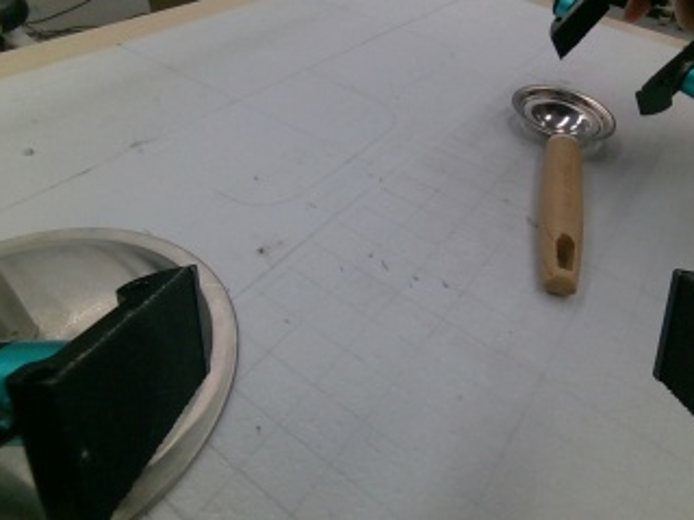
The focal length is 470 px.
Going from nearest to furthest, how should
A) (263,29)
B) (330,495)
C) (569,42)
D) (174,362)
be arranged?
(174,362) < (330,495) < (569,42) < (263,29)

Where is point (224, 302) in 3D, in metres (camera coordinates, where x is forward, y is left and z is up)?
(0.206, 0.052, -0.018)

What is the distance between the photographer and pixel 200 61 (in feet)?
1.22

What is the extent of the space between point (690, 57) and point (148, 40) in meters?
0.38

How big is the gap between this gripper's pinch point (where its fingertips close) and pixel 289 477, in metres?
0.09

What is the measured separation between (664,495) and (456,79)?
32.9 cm

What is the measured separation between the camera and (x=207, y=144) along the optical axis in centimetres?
29.3

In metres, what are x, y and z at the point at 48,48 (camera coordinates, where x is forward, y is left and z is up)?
(0.369, 0.222, 0.159)

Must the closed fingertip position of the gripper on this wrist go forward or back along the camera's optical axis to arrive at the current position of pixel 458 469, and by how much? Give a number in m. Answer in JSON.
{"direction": "forward", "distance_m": 0.049}

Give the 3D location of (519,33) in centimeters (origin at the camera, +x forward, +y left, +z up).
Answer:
(47.9, -18.1, 23.8)

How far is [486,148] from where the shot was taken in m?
0.31

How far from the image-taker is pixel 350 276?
0.731ft

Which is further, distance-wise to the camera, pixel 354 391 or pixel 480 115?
pixel 480 115

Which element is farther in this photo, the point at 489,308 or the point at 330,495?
the point at 489,308

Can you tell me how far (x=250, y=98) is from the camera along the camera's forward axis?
1.105 ft

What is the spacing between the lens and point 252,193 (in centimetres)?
26.2

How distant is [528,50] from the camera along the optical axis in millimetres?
445

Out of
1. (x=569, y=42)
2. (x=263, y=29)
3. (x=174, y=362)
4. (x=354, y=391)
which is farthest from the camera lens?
(x=263, y=29)

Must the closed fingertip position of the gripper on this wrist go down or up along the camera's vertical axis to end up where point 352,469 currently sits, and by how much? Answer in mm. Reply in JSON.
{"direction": "down", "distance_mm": 64}

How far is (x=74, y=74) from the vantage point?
34.4 cm

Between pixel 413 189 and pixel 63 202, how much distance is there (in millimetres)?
183

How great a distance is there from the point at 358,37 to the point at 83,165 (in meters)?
0.27

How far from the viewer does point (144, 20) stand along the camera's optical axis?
1.386ft

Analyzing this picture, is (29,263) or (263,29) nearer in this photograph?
(29,263)

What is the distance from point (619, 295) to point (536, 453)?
0.335 feet

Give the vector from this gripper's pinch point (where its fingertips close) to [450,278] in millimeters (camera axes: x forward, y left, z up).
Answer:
(113, -32, -1)

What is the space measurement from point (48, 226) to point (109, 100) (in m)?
0.12
